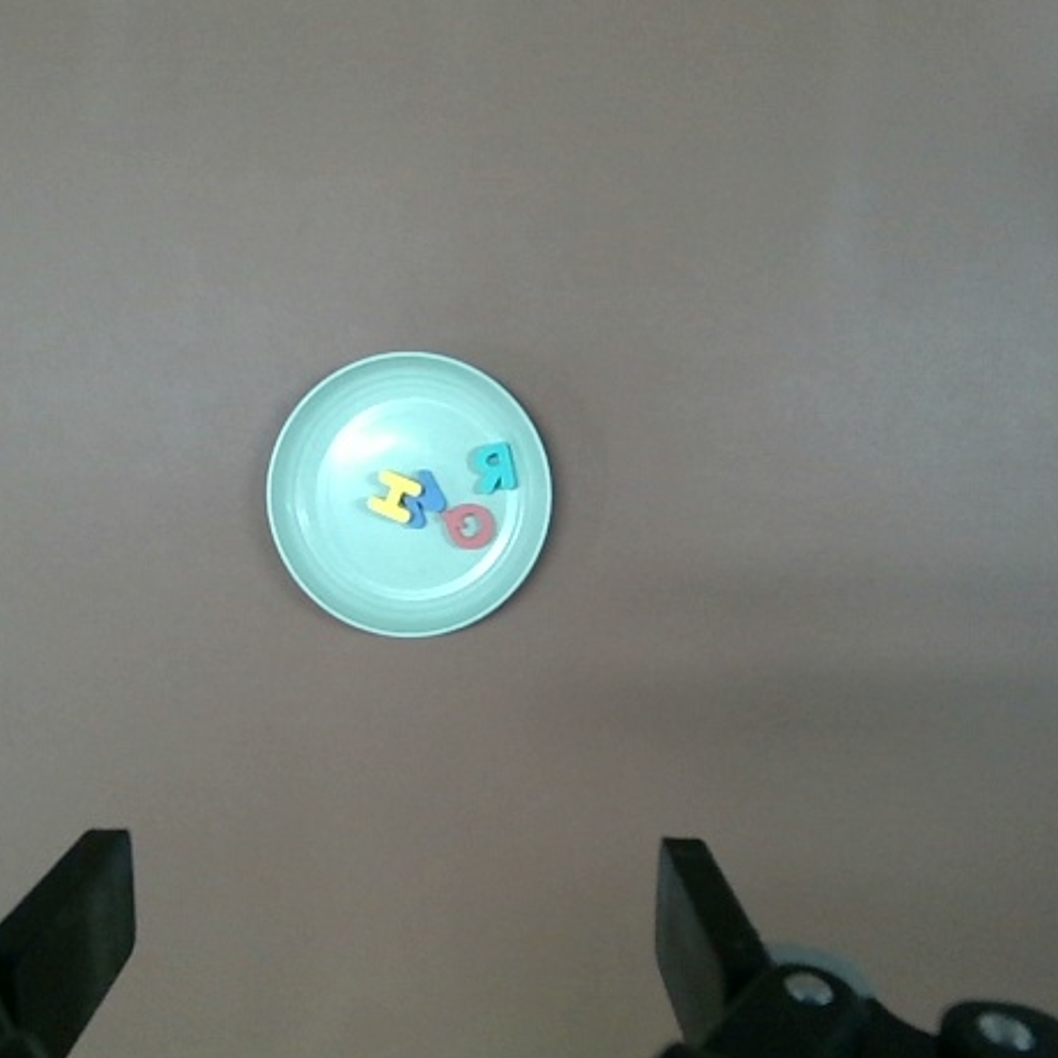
Question: With the gripper opened to 0.14m, will the green plate fit between the fingers? Write 1 for yes and 0 for no.
Answer: 0

Question: Tell me the distance from the viewpoint to the green plate. Report lengths in metres. Round it. Use a full sentence.
Answer: The distance between the lens and the green plate is 0.64m.

